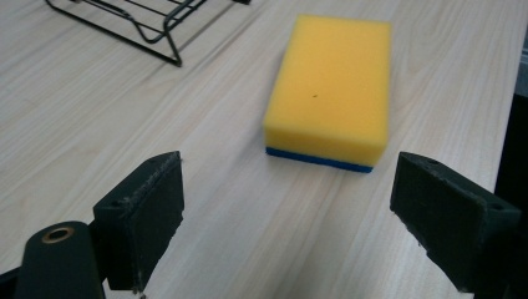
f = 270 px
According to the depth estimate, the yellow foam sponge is one hundred sixty-four millimetres from the camera.
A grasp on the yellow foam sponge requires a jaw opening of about sixty-seven millimetres.
